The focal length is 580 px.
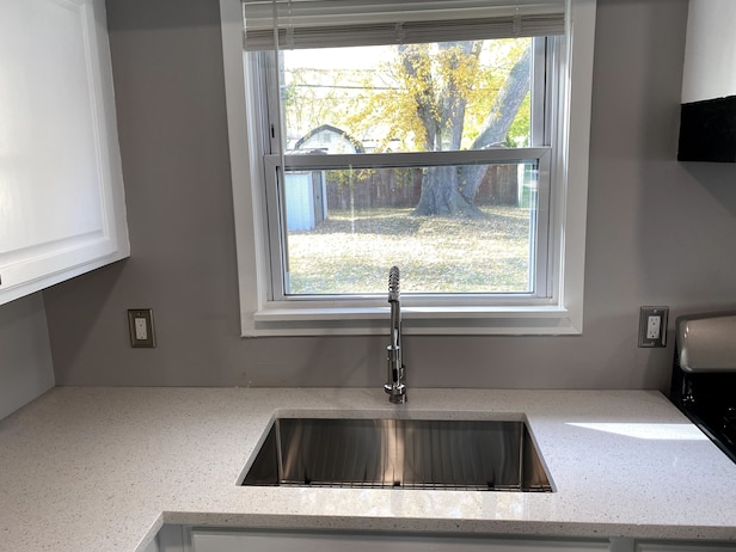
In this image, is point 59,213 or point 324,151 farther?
point 324,151

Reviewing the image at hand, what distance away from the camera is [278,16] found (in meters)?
1.60

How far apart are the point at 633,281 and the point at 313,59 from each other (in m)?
1.13

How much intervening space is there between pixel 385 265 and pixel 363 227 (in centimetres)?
14

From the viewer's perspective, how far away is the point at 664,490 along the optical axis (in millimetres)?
1206

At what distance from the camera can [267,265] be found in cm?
180

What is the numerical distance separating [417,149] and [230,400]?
93cm

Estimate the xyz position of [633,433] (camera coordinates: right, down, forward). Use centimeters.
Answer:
(67, 40, 145)

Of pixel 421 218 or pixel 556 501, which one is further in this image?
pixel 421 218

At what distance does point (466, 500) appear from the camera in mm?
1195

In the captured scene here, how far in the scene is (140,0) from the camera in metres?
1.62

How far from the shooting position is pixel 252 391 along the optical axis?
178 cm

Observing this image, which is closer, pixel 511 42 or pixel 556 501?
pixel 556 501

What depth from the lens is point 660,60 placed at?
1530 millimetres

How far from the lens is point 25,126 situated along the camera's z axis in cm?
126

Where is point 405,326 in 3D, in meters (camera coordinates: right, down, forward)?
(0.11, 0.15, 1.73)

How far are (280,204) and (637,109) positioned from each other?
1050 millimetres

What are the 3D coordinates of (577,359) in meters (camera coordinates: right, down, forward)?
(0.62, 0.25, 1.70)

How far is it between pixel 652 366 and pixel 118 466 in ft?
4.81

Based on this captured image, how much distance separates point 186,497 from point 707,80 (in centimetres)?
154

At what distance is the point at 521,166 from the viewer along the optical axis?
5.58 feet
